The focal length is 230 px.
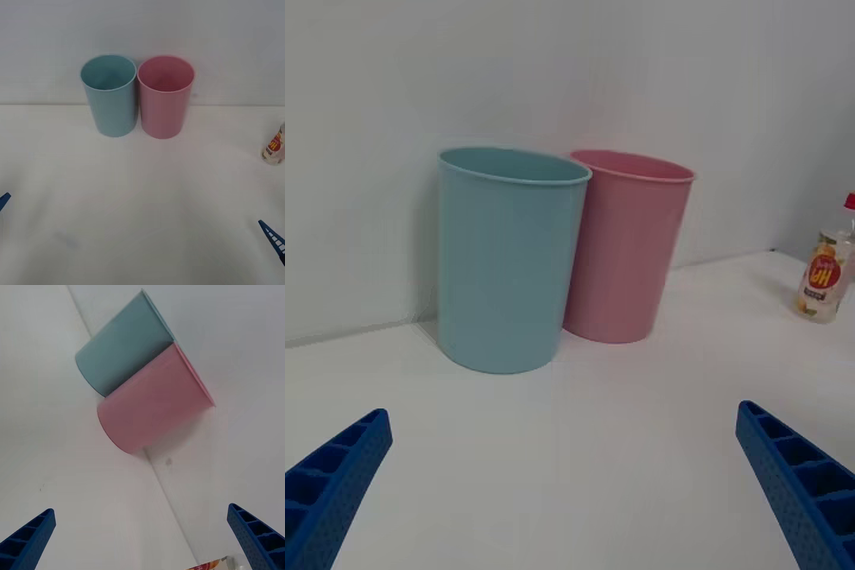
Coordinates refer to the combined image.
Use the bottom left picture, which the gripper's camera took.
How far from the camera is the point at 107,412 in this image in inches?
20.58

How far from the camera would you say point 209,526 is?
1.797ft

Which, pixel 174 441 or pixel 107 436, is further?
pixel 174 441

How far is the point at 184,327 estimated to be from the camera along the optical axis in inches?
25.40

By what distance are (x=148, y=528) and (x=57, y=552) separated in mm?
229

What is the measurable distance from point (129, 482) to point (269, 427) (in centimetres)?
33.4

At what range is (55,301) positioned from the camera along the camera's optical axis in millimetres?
696

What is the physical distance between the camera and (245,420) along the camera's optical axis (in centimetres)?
54.6

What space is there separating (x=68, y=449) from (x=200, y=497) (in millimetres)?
352

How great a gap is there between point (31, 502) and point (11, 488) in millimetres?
29

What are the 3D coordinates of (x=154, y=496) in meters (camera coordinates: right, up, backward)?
(0.029, -0.166, -0.553)

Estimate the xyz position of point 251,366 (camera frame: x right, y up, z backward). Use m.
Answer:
(0.255, 0.141, -0.556)

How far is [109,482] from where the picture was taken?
0.428 m

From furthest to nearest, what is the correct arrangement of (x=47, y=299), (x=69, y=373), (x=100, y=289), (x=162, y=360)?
(x=100, y=289)
(x=47, y=299)
(x=69, y=373)
(x=162, y=360)

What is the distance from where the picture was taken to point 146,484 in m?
0.550

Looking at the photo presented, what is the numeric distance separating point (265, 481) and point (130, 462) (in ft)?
1.003

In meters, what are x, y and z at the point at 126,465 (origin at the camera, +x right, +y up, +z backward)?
(-0.035, -0.085, -0.522)

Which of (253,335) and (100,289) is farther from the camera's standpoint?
(100,289)

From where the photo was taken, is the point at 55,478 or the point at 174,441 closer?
the point at 55,478

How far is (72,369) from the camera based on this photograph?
21.75 inches

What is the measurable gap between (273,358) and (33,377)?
0.506m

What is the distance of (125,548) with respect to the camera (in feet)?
1.192

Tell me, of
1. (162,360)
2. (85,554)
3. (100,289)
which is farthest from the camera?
(100,289)
